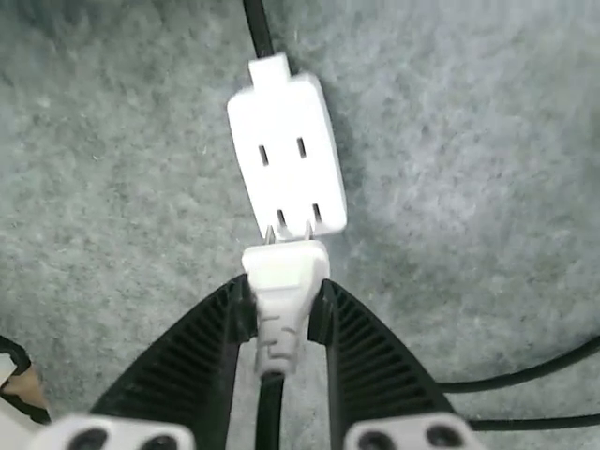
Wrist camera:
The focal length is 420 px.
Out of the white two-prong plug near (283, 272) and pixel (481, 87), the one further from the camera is pixel (481, 87).
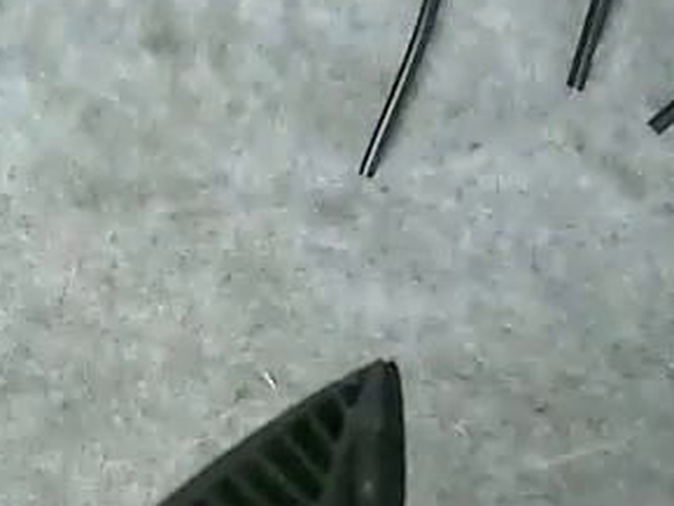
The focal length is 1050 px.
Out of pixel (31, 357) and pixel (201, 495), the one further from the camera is pixel (31, 357).
